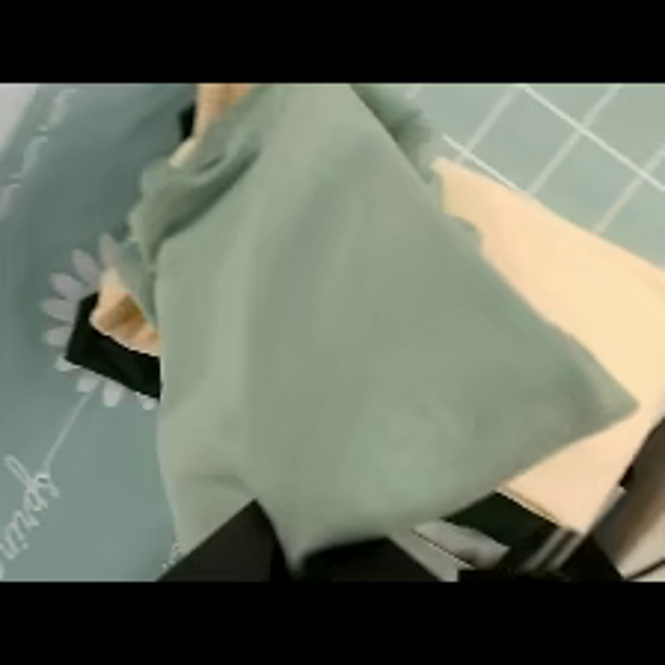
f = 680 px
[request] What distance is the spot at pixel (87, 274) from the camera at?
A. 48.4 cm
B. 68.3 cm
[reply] A
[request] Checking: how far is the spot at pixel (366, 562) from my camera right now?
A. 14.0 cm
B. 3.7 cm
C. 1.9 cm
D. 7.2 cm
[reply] A
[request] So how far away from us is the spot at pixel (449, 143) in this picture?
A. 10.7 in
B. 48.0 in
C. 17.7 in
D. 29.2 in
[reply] C
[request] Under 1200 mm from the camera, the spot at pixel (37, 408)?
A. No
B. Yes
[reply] B
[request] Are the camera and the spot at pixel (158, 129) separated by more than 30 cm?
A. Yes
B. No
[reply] A
